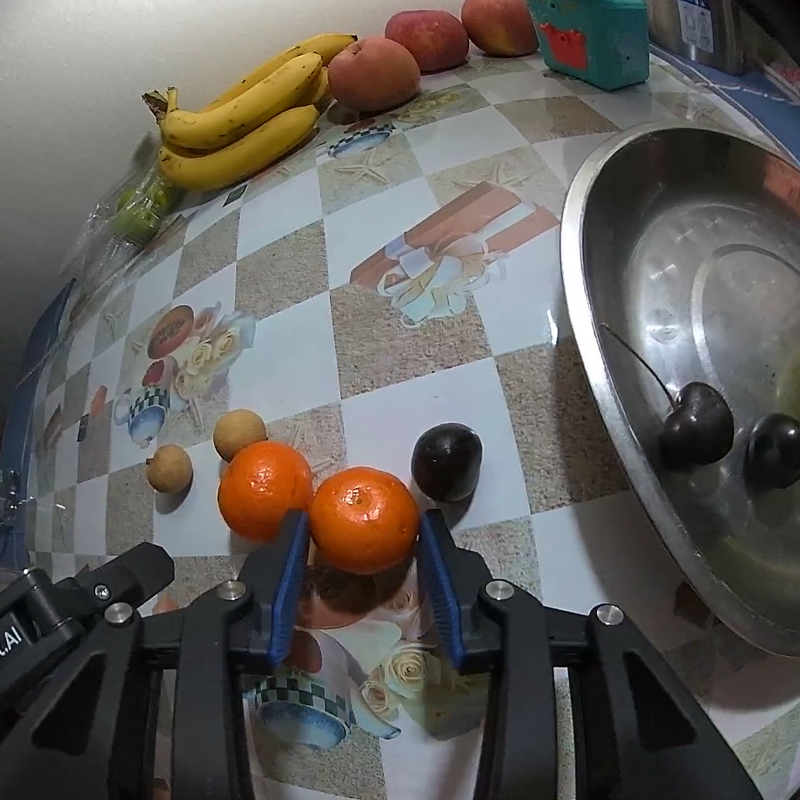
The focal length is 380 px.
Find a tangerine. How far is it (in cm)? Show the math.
Position in the image: (363, 512)
Endpoints: (345, 470), (383, 570)
Span in pixels = sqrt((383 - 345)^2 + (570 - 470)^2) = 107 px
Real span: about 3.5 cm
Distance = focal length * real span / span in pixels = 380 * 3.5 / 107 = 12.4 cm
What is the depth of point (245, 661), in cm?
6.4
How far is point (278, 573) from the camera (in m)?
0.09
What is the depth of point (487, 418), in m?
0.13
